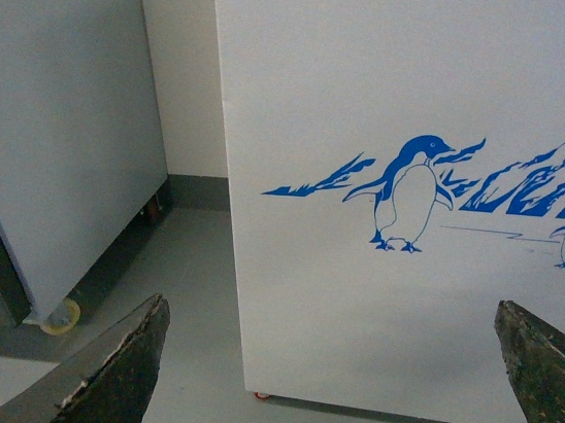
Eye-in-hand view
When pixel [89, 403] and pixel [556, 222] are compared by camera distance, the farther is pixel [556, 222].
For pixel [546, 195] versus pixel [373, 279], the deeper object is pixel [373, 279].
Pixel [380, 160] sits 37.6 centimeters from the camera.
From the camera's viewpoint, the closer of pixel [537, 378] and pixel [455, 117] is pixel [537, 378].
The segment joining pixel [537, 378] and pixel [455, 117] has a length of 30.3 centimeters.
